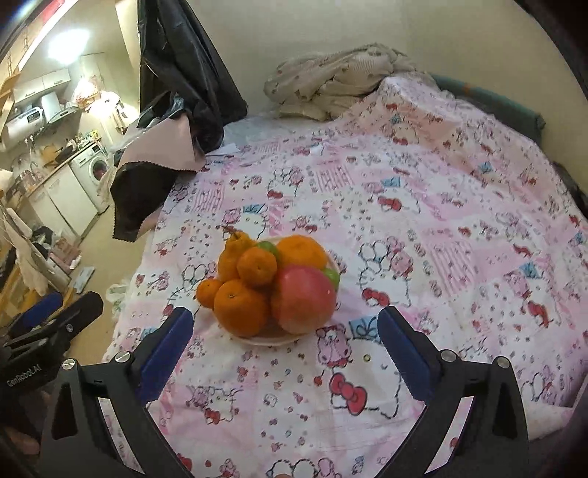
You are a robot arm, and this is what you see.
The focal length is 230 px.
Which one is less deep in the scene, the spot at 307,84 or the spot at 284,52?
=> The spot at 307,84.
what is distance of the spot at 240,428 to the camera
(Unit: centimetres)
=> Depth: 20.0 cm.
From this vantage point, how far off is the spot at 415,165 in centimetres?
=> Maybe 51.6 cm.
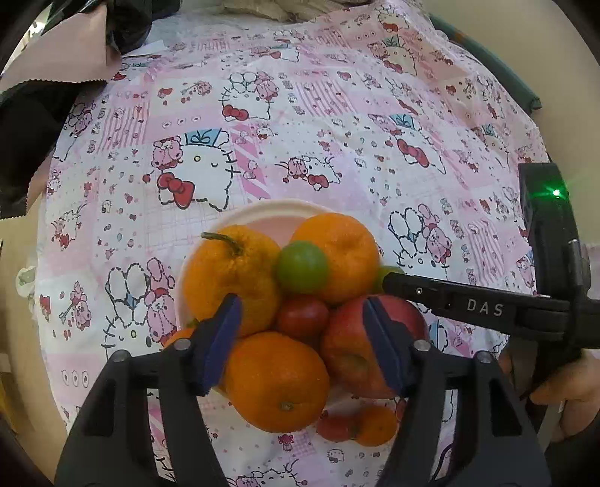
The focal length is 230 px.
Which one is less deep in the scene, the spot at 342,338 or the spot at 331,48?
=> The spot at 342,338.
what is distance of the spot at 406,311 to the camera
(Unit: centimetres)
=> Depth: 13.4 cm.
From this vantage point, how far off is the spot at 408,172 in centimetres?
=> Maybe 29.7 cm.
